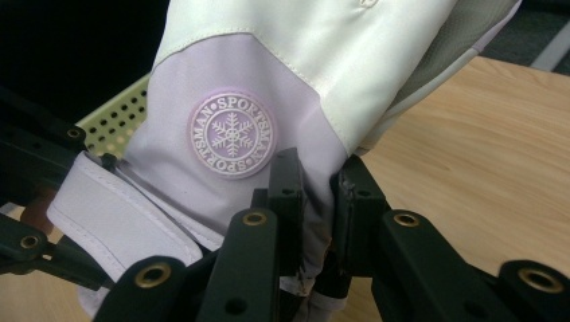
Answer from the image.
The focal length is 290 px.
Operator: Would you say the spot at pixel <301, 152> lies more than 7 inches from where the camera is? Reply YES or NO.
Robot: NO
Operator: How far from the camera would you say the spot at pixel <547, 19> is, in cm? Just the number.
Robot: 135.9
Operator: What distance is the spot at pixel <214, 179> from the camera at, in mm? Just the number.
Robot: 100
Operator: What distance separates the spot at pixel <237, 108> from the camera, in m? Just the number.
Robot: 0.094
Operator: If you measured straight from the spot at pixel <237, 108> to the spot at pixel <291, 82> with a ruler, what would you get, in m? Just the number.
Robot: 0.019
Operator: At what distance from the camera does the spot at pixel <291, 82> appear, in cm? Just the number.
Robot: 9.4
